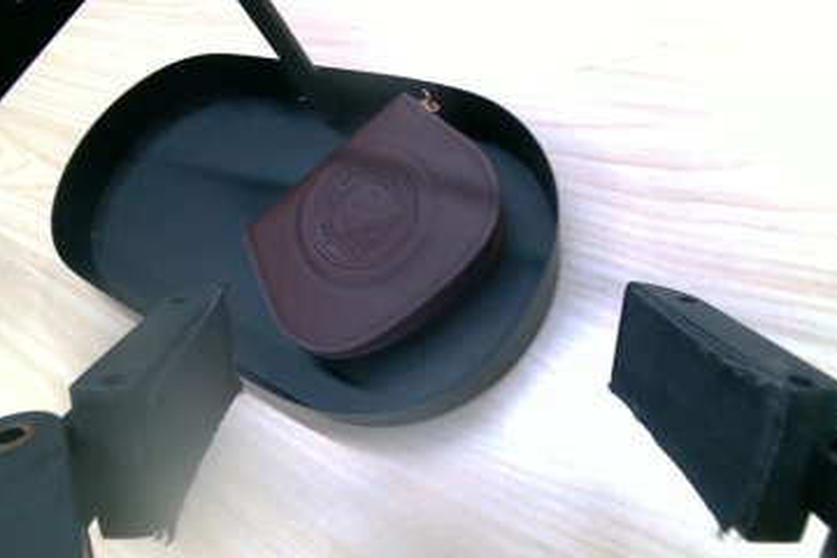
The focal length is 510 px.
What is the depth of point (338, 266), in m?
0.202
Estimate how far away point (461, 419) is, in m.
0.191
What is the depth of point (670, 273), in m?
0.187
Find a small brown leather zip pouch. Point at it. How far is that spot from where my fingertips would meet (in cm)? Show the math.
Where the fingertips would meet: at (417, 317), depth ≈ 11.2 cm
Small brown leather zip pouch: at (373, 245), depth ≈ 19.9 cm
Forward = object depth − fingertip depth = 19.9 − 11.2 = 8.7 cm
Right of the fingertips ≈ -1.1 cm
Down from the fingertips ≈ -2.2 cm
Straight-line distance = √(forward² + right² + down²) = √(8.7² + (-1.1)² + (-2.2)²) = 9.0 cm
